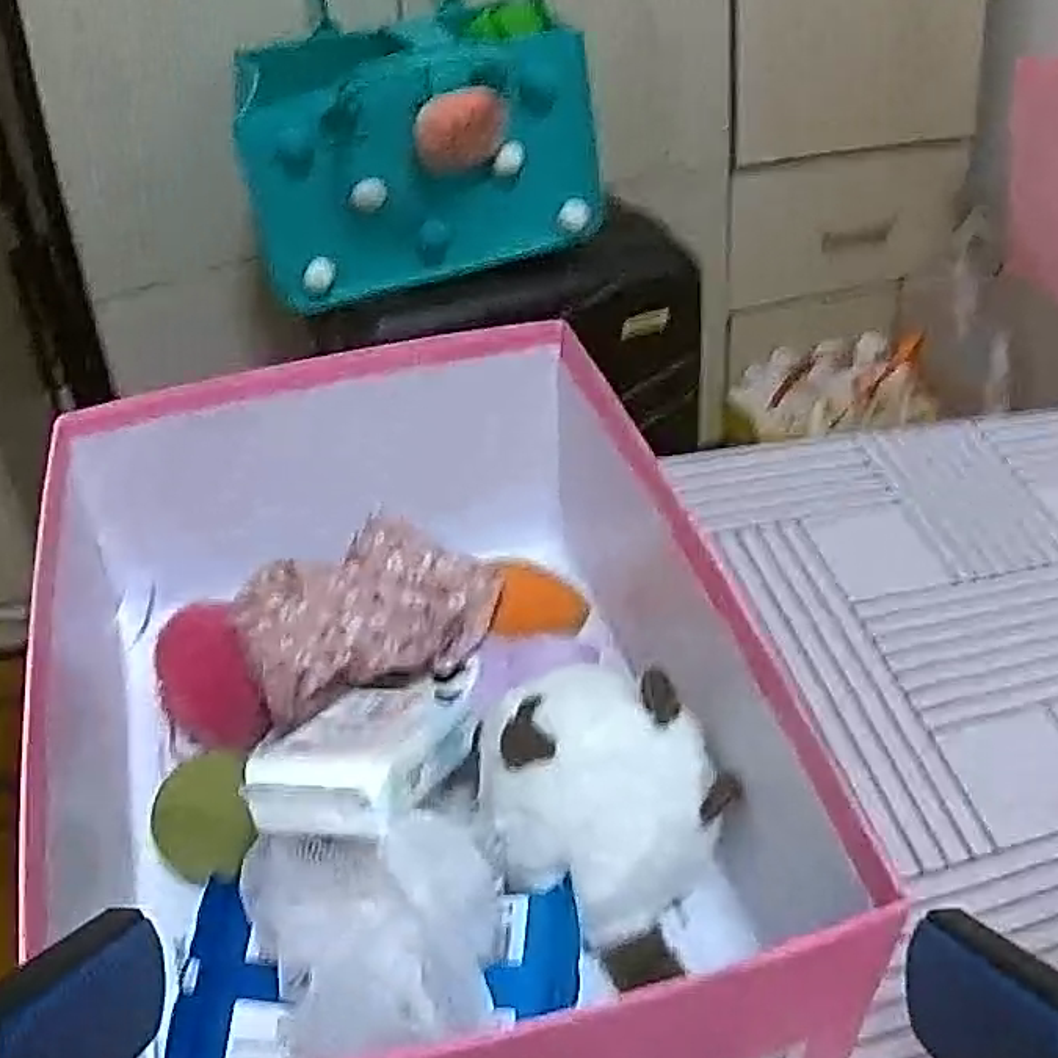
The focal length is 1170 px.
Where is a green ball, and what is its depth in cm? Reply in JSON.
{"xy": [198, 818], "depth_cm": 37.4}
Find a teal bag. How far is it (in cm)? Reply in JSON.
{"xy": [417, 152], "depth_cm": 87.2}
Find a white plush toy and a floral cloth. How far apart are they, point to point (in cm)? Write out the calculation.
White plush toy: pixel (597, 779), depth: about 34.0 cm
Floral cloth: pixel (362, 615), depth: about 37.1 cm
Gap in the image plane: about 8.8 cm
Depth gap = 37.1 - 34.0 = 3.1 cm
Total distance = sqrt(gap in the image plane^2 + depth gap^2) = sqrt(8.8^2 + 3.1^2) = 9.3 cm
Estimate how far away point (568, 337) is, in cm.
44.4
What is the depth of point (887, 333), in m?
1.438
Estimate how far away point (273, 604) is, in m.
0.395
